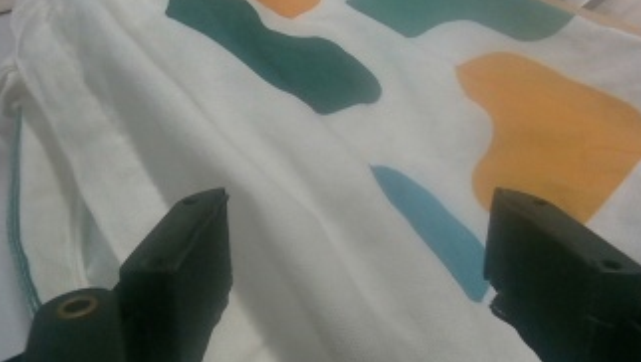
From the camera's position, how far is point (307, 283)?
125mm

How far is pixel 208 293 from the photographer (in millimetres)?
81

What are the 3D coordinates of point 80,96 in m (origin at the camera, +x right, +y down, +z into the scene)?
(-0.100, -0.035, 0.181)

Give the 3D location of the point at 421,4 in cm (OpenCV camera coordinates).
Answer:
(6.7, -11.8, 29.3)

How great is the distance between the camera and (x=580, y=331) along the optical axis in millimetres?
70

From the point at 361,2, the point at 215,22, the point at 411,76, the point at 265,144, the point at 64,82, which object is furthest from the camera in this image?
the point at 361,2

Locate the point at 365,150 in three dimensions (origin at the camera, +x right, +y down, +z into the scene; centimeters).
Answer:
(2.2, -1.5, 21.5)

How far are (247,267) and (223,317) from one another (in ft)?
0.06

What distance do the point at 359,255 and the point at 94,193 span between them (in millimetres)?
103

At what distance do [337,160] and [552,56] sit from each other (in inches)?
6.53

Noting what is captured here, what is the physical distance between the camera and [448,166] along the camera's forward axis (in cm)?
21.9

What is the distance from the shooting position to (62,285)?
0.16m

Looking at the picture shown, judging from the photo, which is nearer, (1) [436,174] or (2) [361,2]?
(1) [436,174]

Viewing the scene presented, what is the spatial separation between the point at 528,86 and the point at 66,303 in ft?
0.81

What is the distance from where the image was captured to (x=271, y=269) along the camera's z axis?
129 millimetres

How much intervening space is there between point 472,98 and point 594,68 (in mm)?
69

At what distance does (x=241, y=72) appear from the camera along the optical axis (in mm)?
183

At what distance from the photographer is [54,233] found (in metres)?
0.18

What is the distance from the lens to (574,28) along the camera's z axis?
0.810 feet

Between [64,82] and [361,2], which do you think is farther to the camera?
[361,2]

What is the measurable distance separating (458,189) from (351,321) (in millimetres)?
113

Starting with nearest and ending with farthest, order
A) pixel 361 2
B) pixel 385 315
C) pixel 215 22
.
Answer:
pixel 385 315 → pixel 215 22 → pixel 361 2

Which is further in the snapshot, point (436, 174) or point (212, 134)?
point (436, 174)
